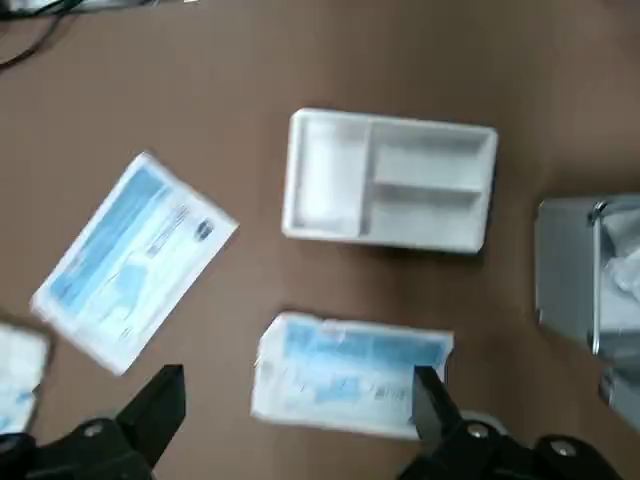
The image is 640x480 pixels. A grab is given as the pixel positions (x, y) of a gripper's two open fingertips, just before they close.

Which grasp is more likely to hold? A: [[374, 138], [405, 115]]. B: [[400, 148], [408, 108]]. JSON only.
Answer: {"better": "B", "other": "slips"}

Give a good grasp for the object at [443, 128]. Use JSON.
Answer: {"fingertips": [[391, 142], [394, 113]]}

